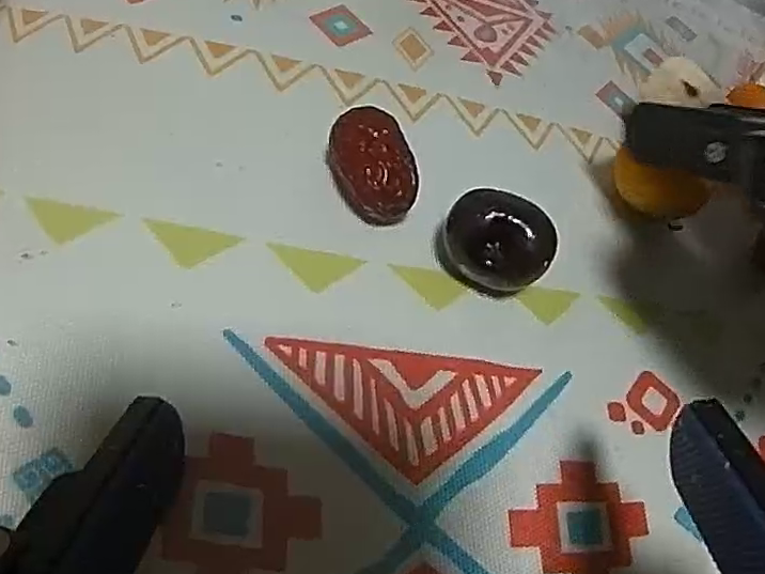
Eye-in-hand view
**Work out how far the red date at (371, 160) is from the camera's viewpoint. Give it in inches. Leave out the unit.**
6

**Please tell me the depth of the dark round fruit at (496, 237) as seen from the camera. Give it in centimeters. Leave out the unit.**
16

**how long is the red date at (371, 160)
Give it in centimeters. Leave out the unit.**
3

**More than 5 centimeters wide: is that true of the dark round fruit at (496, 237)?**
No

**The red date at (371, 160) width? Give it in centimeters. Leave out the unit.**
2

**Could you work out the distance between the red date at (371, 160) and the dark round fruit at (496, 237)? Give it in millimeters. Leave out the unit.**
36

